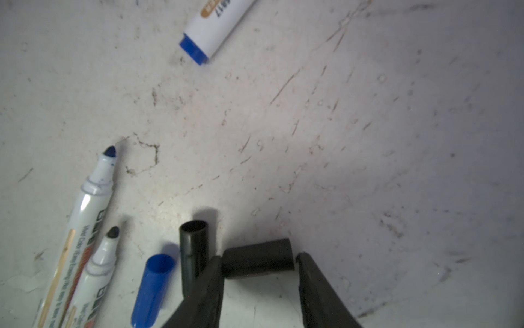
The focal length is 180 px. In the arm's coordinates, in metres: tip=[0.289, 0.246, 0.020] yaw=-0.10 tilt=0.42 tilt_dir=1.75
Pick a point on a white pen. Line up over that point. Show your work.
White pen: at (88, 212)
Going straight down, the gripper lands at: (256, 264)
Offset right in the picture: about -0.084 m
Offset up in the picture: about 0.025 m
Picture right, in the arm's axes = (cos(yaw), sin(yaw)) = (cos(-0.10), sin(-0.10)) = (0.995, -0.100)
Picture up, in the arm's axes = (-sin(yaw), cos(yaw)) = (0.100, 0.995)
Move = offset right * picture right + offset up * picture up = -0.084 * (0.995, -0.100) + 0.025 * (0.100, 0.995) = (-0.081, 0.033) m
Goal = tip + move = (0.289, 0.246) + (-0.081, 0.033) = (0.208, 0.279) m
Distance to move = sqrt((-0.081)^2 + 0.033^2) = 0.087 m
Lined up before the move (within 0.02 m)? 0.087 >= 0.02, so no
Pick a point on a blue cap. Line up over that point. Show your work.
Blue cap: at (161, 262)
Going straight down, the gripper lands at: (256, 264)
Offset right in the picture: about -0.051 m
Offset up in the picture: about -0.001 m
Picture right, in the arm's axes = (cos(yaw), sin(yaw)) = (cos(-0.10), sin(-0.10)) = (0.995, -0.100)
Picture up, in the arm's axes = (-sin(yaw), cos(yaw)) = (0.100, 0.995)
Move = offset right * picture right + offset up * picture up = -0.051 * (0.995, -0.100) + (-0.001) * (0.100, 0.995) = (-0.051, 0.004) m
Goal = tip + move = (0.289, 0.246) + (-0.051, 0.004) = (0.238, 0.250) m
Distance to move = sqrt((-0.051)^2 + 0.004^2) = 0.051 m
Lined up before the move (within 0.02 m)? 0.051 >= 0.02, so no
